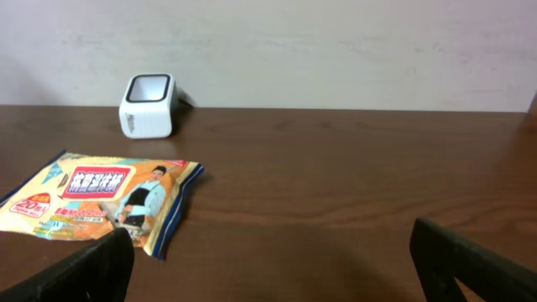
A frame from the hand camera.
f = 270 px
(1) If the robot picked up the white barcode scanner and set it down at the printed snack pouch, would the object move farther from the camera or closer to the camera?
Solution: closer
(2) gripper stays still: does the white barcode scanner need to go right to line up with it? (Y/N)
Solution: Y
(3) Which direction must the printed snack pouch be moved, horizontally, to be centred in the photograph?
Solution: right
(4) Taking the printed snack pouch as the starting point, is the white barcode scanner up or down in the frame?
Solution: up
